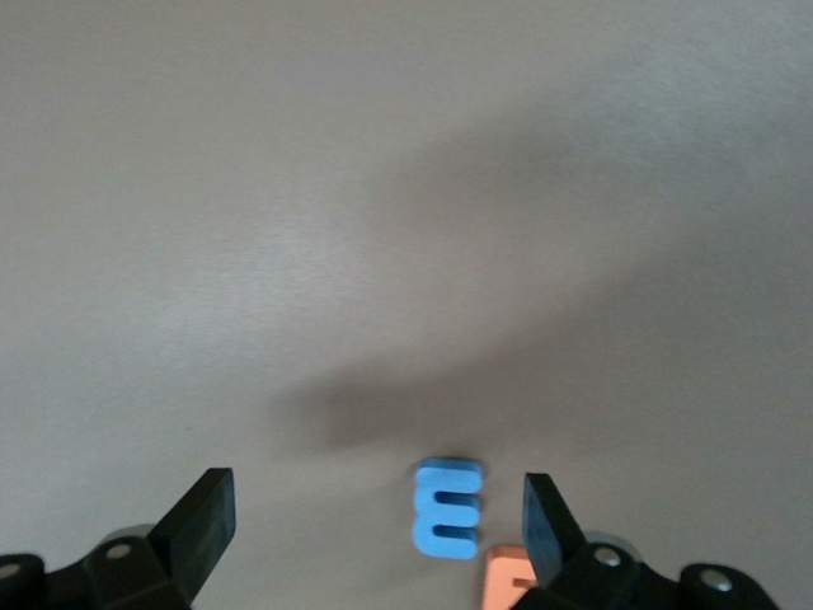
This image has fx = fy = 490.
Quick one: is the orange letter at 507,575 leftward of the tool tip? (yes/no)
No.
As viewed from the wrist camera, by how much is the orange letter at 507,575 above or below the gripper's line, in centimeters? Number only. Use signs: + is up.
-3.9
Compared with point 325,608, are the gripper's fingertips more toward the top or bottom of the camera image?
Top.
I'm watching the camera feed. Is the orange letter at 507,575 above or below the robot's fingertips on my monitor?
Below.
